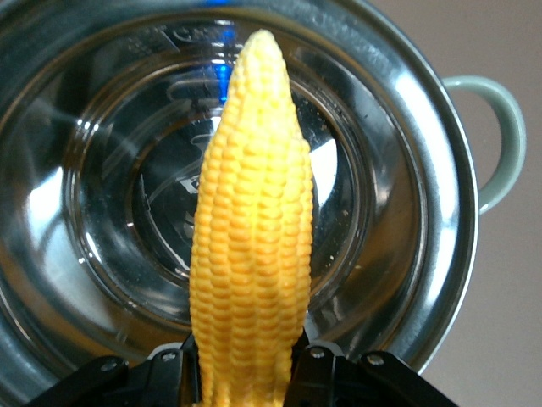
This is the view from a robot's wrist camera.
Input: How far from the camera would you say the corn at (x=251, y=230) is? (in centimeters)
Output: 11
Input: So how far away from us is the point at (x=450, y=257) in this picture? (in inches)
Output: 6
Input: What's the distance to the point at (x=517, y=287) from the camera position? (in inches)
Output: 13
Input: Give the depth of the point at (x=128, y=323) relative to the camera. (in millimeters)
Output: 182
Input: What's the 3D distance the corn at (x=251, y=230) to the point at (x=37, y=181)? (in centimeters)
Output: 13
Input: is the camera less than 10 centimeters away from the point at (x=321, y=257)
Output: no
